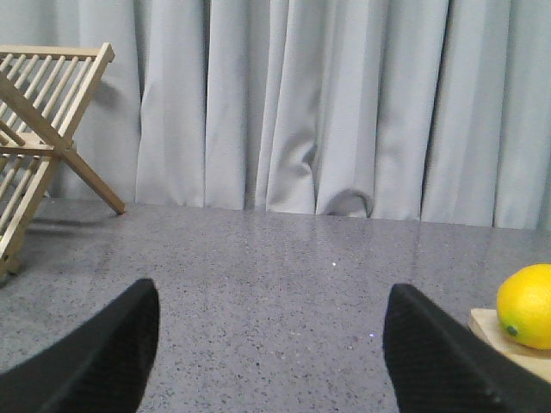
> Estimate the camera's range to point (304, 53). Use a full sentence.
As far as I can tell, point (304, 53) is 69.4 centimeters from the camera.
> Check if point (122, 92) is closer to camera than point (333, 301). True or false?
False
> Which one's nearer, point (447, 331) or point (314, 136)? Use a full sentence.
Between point (447, 331) and point (314, 136), the one that comes first in depth is point (447, 331).
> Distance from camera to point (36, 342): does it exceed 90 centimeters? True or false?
False
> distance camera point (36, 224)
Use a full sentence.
In camera coordinates, point (36, 224) has a depth of 67.6 centimeters.
